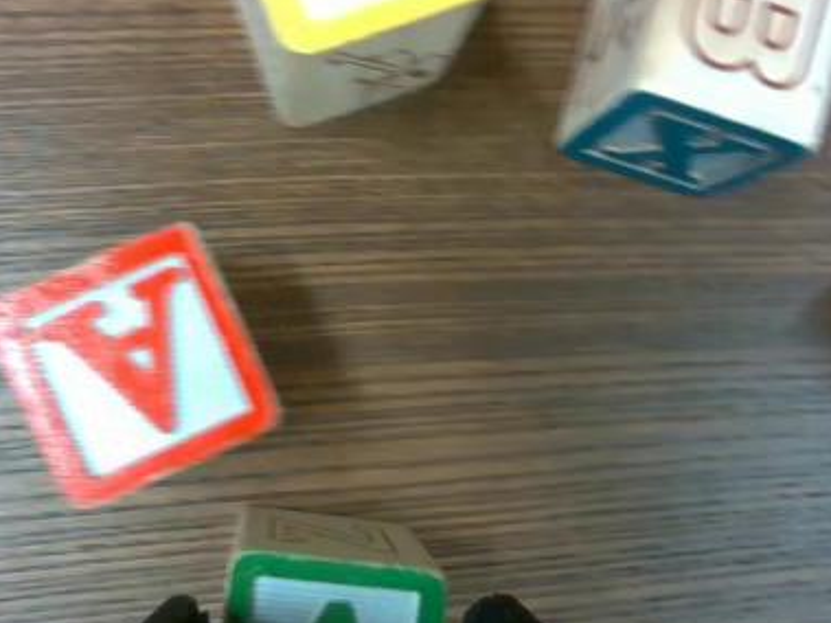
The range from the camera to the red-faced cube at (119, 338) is 9cm.
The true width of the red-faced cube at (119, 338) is 3cm.
